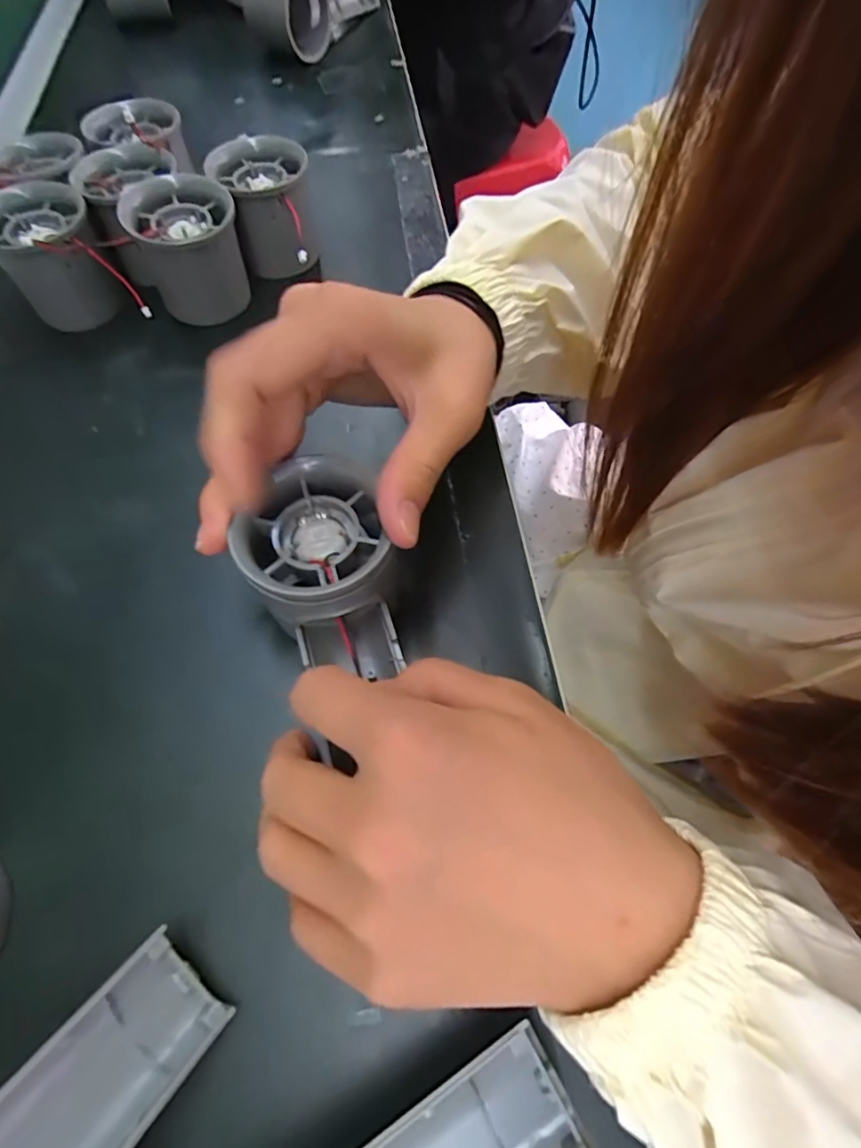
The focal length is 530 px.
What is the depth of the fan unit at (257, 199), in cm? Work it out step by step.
Edge pixels: (263, 135), (263, 281)
Physical size ≈ 8.7 cm
Size in the image = 281 - 135 = 146 px
Depth = focal length × physical size / size in the image = 530 × 8.7 / 146 = 31.6 cm
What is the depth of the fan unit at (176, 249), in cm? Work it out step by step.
Edge pixels: (184, 173), (184, 323)
Physical size ≈ 8.5 cm
Size in the image = 323 - 173 = 150 px
Depth = focal length × physical size / size in the image = 530 × 8.5 / 150 = 30.0 cm
